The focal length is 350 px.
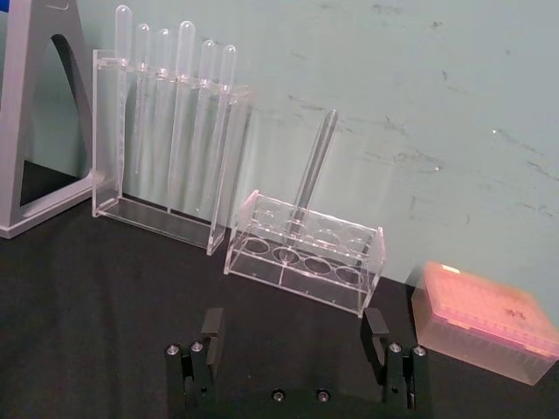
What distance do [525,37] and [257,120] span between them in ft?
0.883

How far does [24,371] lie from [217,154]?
27.9 centimetres

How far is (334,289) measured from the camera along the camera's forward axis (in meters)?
0.385

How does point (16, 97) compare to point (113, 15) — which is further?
point (113, 15)

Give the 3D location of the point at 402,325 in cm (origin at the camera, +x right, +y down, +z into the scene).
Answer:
(13.5, 12.5, 37.0)

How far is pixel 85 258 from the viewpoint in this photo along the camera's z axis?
0.344m

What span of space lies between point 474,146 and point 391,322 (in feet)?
0.674

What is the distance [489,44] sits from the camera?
31.7cm

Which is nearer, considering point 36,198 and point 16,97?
point 16,97

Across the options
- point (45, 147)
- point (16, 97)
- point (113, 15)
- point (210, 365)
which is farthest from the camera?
point (45, 147)

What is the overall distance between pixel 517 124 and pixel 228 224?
0.341 meters

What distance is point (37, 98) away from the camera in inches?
18.28

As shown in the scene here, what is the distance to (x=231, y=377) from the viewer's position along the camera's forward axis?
269 millimetres

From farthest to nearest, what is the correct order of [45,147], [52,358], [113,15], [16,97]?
[45,147] → [113,15] → [16,97] → [52,358]

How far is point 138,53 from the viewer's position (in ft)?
1.140

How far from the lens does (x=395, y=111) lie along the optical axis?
359 mm

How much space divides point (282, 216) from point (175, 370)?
0.307 meters

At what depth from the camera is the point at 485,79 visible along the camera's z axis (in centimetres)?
32.9

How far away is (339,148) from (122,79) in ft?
0.803

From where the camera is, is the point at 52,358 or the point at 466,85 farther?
the point at 466,85

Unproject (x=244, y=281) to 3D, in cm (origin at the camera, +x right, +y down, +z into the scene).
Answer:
(-3.4, 7.7, 36.9)

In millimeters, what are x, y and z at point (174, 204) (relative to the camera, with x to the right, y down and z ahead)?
(-140, -7, 466)

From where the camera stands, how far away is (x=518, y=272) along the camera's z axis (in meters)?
0.398
